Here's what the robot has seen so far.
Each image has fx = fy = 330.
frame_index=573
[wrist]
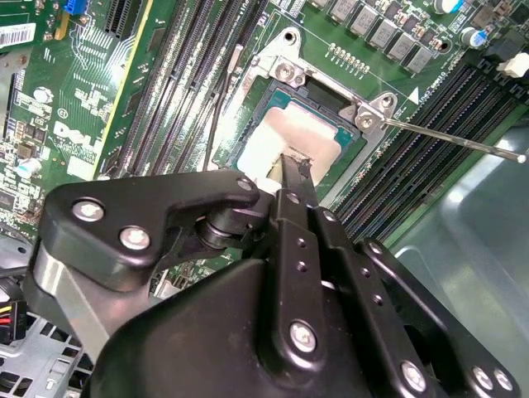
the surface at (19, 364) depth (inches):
8
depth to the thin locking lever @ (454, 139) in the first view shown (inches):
5
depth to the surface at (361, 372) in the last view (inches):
3
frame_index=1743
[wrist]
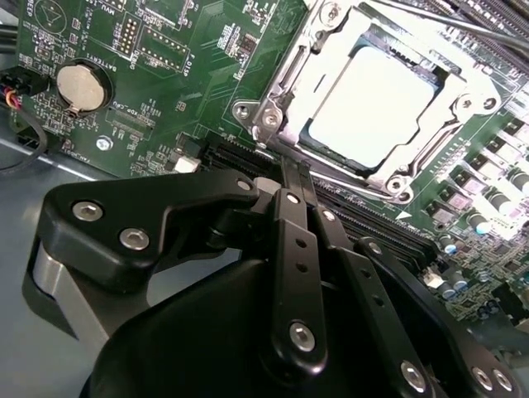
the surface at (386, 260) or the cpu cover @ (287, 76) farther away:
cpu cover @ (287, 76)
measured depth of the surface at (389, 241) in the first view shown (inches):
8
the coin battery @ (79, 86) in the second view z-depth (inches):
5
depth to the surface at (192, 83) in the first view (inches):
6
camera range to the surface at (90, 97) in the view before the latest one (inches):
6
